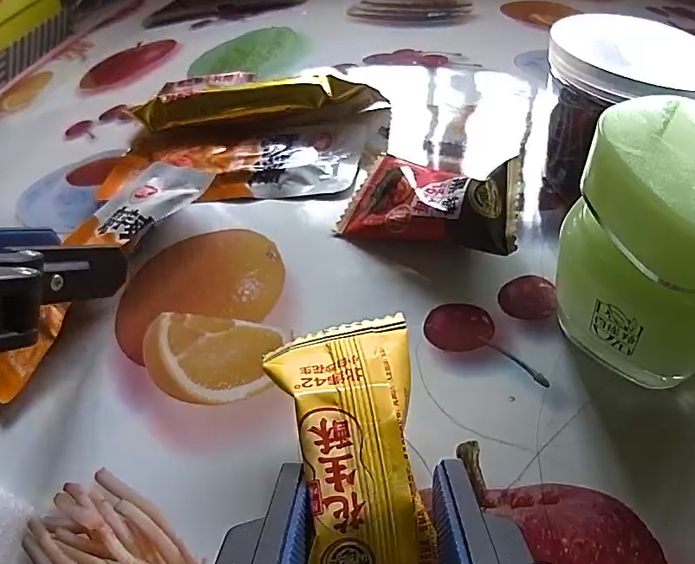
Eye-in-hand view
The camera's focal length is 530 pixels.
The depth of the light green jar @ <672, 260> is 10 cm.
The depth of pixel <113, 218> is 21 cm.
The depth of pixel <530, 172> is 20 cm.
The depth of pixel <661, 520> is 11 cm.
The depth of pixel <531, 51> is 29 cm.
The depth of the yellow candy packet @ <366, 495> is 10 cm.
